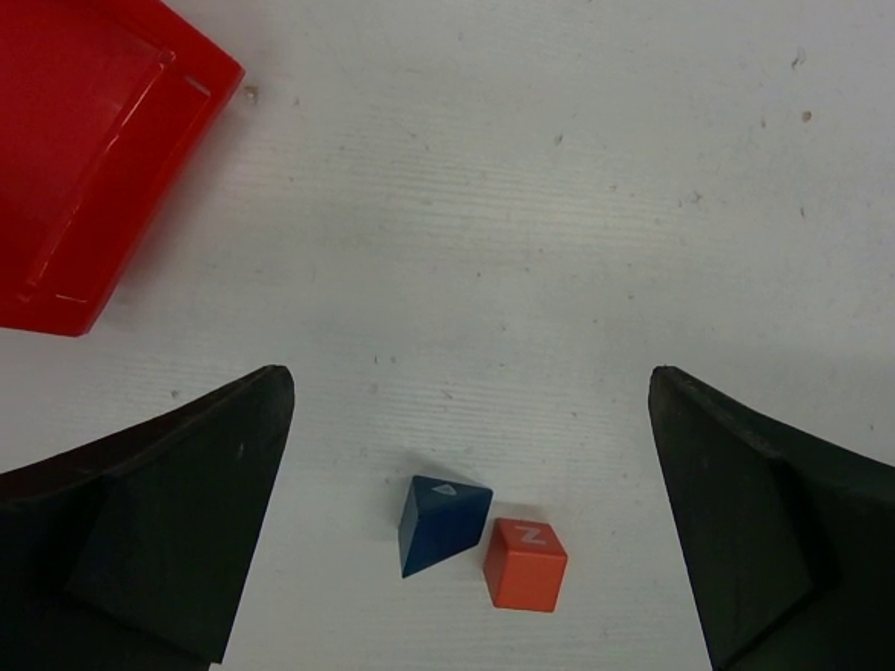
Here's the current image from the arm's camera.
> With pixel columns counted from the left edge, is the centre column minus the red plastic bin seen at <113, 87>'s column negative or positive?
positive
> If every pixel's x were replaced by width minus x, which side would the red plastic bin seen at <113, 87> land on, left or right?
right
